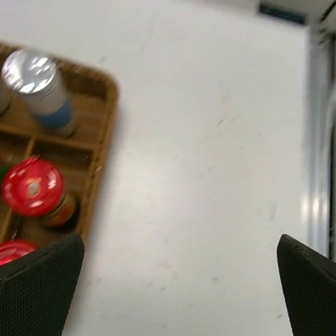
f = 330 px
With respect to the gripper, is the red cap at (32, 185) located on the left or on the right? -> Left
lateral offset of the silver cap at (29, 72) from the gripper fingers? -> 18.4 centimeters to the left
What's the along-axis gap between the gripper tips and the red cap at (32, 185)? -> Around 16.1 centimeters
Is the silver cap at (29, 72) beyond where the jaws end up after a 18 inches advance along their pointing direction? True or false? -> False
